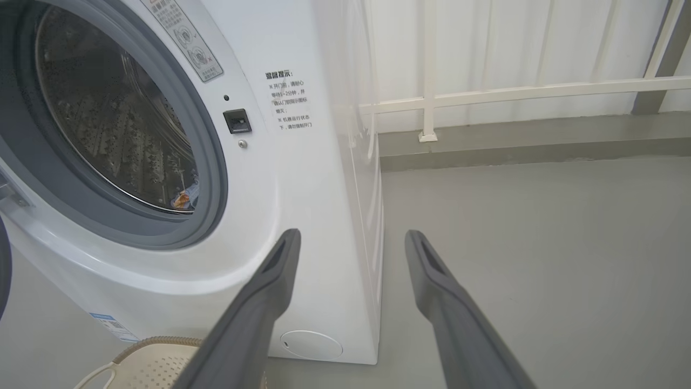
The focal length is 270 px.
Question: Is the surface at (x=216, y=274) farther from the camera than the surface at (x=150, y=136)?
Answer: No

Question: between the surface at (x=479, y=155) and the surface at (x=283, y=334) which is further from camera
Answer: The surface at (x=479, y=155)

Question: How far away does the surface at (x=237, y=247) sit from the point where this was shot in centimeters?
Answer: 33.1 centimeters

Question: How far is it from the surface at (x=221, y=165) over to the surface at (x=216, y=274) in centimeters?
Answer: 18.1 centimeters

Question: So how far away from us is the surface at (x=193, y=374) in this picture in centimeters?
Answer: 5.1 centimeters

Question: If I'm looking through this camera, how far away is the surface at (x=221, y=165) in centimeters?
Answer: 26.9 centimeters

